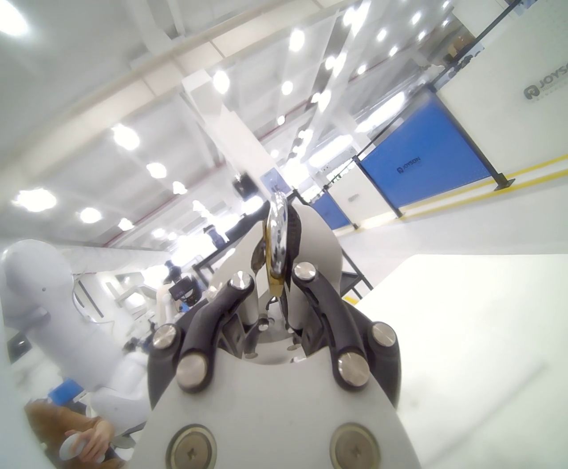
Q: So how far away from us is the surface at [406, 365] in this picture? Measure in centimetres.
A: 35.5 centimetres
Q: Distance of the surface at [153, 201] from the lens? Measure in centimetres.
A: 587.6 centimetres
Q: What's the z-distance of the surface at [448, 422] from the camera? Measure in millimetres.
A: 238 millimetres
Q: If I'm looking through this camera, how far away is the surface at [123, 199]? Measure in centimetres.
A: 510.3 centimetres
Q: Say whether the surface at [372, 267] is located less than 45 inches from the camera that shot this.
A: no
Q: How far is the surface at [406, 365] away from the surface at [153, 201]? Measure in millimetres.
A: 6734 millimetres
